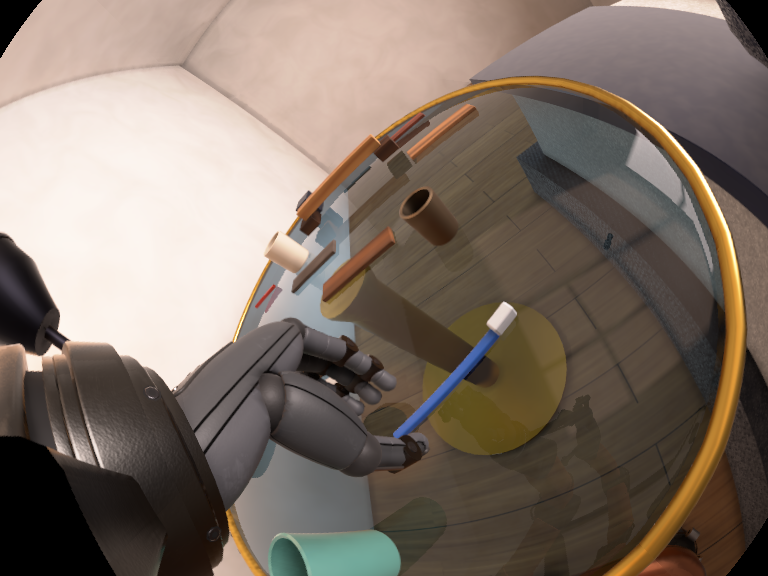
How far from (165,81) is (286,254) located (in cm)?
256.7

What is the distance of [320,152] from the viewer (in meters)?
2.770

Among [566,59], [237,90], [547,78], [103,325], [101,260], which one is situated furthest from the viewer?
[237,90]

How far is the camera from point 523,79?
334 mm

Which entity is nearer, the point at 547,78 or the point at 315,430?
the point at 315,430

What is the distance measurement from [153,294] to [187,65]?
9.761 ft

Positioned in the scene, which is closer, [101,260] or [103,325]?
[103,325]

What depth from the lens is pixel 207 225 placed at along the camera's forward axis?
1.107 m

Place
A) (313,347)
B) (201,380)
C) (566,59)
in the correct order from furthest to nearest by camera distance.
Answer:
(566,59) → (313,347) → (201,380)

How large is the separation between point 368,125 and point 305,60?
1.043 m

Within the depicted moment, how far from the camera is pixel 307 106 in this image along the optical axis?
7.781ft

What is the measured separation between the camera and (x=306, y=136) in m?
2.610

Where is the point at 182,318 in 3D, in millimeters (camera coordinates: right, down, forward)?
(-728, 110, 782)

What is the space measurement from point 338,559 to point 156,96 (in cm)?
258.6

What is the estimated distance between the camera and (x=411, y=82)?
2.316 m

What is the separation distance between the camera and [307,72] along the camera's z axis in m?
2.103

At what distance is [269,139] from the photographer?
7.344ft

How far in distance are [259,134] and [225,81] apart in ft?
3.023

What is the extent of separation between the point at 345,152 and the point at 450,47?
1745mm

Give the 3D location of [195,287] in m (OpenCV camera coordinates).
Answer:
(-0.752, -0.002, 0.894)

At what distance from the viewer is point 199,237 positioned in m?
1.031

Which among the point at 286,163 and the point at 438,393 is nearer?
the point at 438,393

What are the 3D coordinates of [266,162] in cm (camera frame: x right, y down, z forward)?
(-97.7, -104.3, 192.9)
